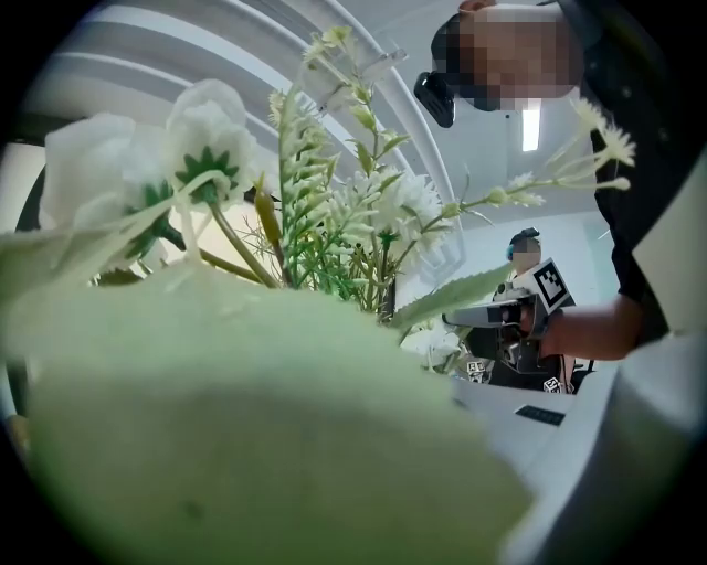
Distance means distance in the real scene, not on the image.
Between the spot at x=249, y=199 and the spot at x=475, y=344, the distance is 97.4 cm.
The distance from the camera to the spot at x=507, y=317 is 16.3 cm.
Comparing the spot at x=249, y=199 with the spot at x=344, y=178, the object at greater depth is the spot at x=344, y=178.
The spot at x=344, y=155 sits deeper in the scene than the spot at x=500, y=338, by 54.4 cm.
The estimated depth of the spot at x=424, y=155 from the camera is 75.3 cm.
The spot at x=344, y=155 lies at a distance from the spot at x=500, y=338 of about 94.3 cm.
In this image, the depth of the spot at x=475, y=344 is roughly 20.0 cm.
